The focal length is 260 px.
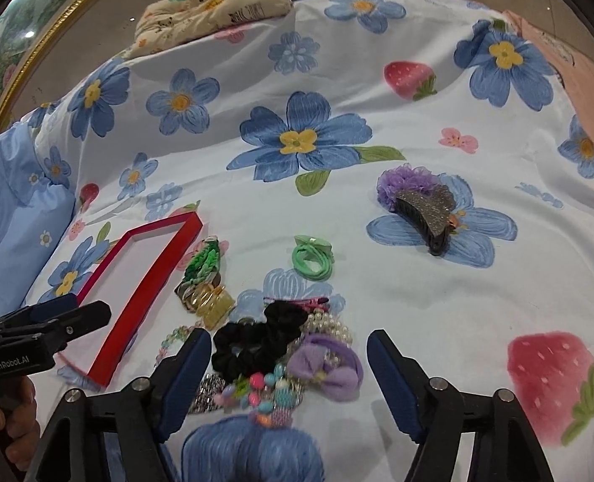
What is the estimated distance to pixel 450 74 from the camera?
0.394 meters

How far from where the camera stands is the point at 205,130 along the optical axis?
20.77 inches

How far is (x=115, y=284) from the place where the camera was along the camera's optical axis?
354mm

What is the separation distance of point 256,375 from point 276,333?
0.120 feet

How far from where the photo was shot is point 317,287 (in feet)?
0.787

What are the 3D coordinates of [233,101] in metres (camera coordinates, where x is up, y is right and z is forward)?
(0.313, -0.137, 0.502)

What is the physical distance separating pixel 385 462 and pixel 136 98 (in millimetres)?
752

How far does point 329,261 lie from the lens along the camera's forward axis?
25.0cm

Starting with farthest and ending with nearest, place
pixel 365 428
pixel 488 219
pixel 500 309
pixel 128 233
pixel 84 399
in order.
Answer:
pixel 128 233
pixel 488 219
pixel 500 309
pixel 365 428
pixel 84 399

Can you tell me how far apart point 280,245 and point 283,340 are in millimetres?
137

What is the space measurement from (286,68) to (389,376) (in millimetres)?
581

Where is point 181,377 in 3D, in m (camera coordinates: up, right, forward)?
(-0.047, -0.041, 0.075)

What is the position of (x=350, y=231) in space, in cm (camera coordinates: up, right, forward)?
(1.1, 6.0, 28.4)

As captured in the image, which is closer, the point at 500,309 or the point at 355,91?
the point at 500,309

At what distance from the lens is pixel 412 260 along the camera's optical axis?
0.230 meters

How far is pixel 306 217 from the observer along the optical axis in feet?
1.054

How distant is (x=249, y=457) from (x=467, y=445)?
13.8cm

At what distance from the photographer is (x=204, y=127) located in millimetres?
524

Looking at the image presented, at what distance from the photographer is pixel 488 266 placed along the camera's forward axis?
19.5 cm

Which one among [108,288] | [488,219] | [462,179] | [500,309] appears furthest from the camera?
[108,288]

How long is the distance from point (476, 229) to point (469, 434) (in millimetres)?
210

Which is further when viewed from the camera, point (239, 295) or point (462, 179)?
point (462, 179)

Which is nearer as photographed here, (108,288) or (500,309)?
(500,309)
